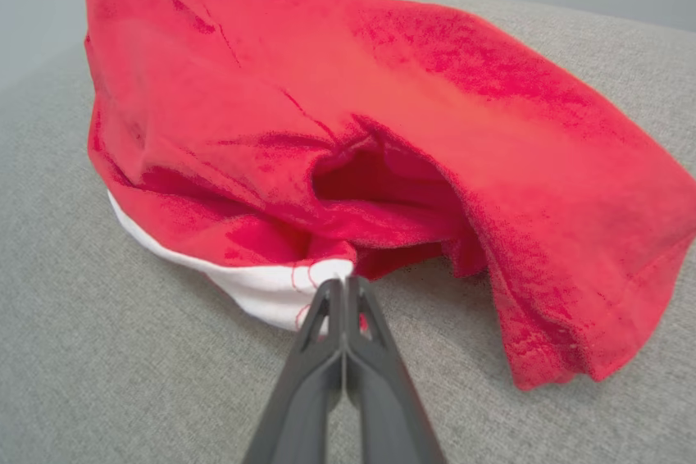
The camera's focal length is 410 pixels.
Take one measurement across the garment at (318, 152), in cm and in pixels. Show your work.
Physical size ≈ 24.7 cm
Opposite edges: (95, 86), (681, 261)
Apparent size = √((681 - 95)² + (261 - 86)²) = 612 px
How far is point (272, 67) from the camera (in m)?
0.158
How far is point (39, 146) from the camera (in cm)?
30.0
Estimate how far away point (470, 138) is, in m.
0.129
